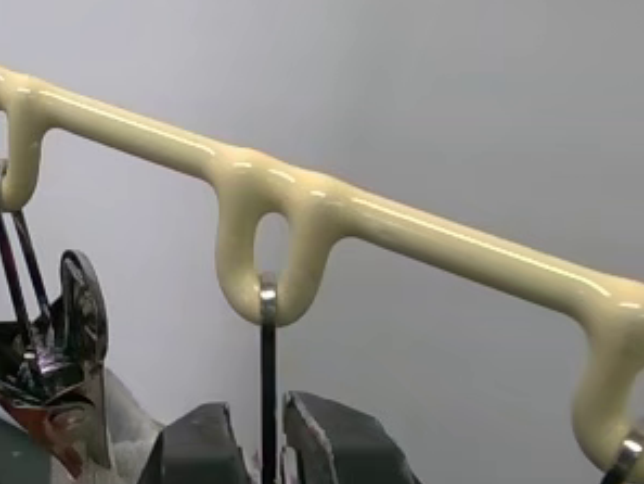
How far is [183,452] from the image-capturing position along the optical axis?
0.083 metres

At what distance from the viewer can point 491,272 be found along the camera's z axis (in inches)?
5.25

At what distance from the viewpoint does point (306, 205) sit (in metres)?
0.137

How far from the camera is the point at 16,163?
0.160m

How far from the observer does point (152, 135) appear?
0.479 ft

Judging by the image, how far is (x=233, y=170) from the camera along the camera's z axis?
0.463ft
